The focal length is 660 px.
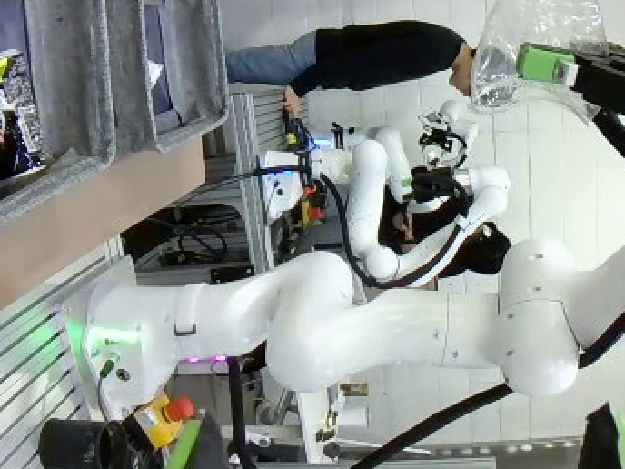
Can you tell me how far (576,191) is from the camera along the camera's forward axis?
3591mm

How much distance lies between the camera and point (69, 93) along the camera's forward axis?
2.131 ft

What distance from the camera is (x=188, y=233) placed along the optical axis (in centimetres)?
251.0

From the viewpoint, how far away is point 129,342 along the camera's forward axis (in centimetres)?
94.6

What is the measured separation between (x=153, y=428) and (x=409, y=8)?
3.00m

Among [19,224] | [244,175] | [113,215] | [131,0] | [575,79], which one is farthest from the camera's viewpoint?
[244,175]

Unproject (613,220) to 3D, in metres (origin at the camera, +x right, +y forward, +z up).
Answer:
(1.752, 3.586, 0.090)

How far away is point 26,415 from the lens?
0.80 meters

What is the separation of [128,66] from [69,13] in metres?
0.11

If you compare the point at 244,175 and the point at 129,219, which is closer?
the point at 129,219

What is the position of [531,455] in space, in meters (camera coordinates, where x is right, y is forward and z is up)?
(1.366, 3.839, -1.391)

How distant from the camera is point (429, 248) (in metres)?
2.03

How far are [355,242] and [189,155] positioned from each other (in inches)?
41.17

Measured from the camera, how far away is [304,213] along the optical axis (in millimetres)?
2398

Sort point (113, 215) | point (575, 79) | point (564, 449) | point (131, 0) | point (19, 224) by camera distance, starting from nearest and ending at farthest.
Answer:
point (575, 79)
point (19, 224)
point (131, 0)
point (113, 215)
point (564, 449)

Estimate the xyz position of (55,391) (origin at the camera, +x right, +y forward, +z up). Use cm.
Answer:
(-37.0, 87.8, -22.0)

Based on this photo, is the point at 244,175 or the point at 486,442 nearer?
the point at 244,175

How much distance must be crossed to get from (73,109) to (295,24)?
3.13 meters

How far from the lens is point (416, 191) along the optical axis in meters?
2.17

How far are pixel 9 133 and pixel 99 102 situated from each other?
5.32 inches

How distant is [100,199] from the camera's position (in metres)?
0.78

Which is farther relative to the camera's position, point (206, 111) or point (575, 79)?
point (206, 111)

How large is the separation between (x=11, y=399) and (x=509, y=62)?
0.70m
